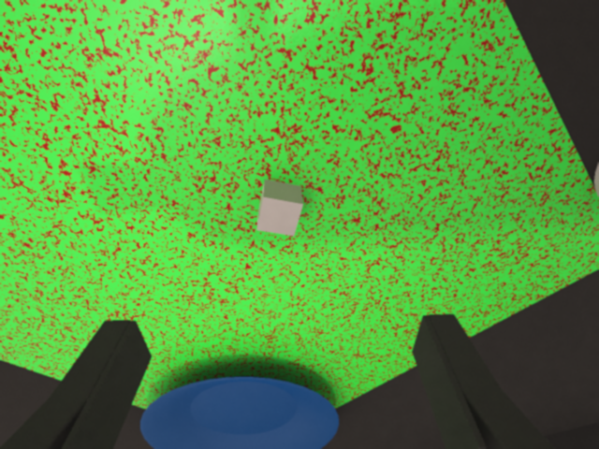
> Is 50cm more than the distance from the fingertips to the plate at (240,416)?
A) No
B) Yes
B
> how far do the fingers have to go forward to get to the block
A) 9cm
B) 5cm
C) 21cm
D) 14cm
A
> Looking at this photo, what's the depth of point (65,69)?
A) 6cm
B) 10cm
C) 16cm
C
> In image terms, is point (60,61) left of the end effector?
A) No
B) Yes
B
